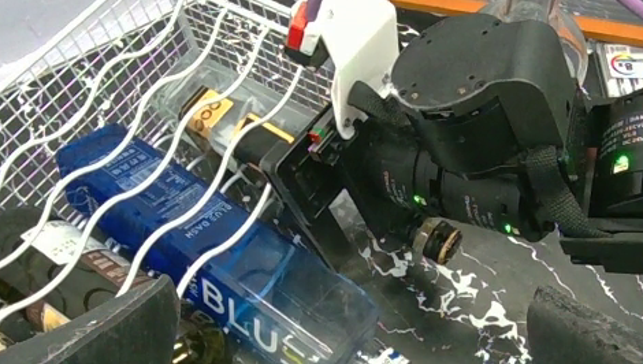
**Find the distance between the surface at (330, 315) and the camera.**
That's 16.0 in.

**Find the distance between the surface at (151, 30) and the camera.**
That's 25.8 in.

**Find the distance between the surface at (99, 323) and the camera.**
That's 4.3 in.

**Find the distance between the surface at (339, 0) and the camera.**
That's 12.8 in.

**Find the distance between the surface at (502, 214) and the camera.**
That's 11.5 in.

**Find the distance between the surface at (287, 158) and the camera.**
That's 13.3 in.

